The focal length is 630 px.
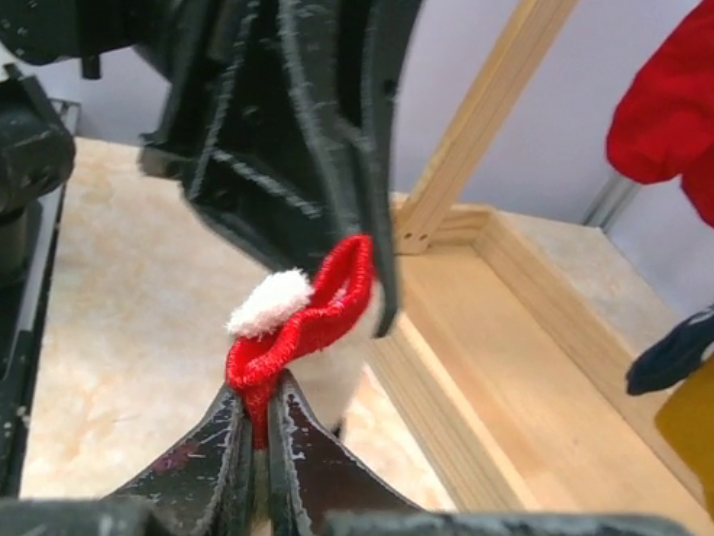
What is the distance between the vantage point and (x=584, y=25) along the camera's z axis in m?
0.780

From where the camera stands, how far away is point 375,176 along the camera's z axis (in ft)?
0.652

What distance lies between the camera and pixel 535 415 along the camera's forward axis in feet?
1.787

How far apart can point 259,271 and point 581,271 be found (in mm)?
431

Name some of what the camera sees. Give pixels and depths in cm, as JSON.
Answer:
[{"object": "red cuff", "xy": [304, 315], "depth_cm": 13.6}]

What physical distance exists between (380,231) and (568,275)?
0.640 metres

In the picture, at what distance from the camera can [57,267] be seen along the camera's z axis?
18.88 inches

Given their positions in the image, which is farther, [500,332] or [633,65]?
[633,65]

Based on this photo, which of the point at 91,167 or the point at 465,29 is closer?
the point at 91,167

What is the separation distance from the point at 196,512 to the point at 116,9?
27.3 centimetres

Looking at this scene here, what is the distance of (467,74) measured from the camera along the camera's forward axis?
2.558 feet

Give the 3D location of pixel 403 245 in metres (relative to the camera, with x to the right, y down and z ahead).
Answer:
(0.046, -0.022, 0.662)

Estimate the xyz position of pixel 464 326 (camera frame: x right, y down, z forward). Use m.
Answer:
(0.100, 0.056, 0.610)

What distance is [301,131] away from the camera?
0.665ft

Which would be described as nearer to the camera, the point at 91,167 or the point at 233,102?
the point at 233,102

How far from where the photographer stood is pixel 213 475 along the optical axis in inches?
3.27

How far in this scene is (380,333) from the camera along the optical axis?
18.7 centimetres

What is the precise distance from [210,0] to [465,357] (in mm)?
430
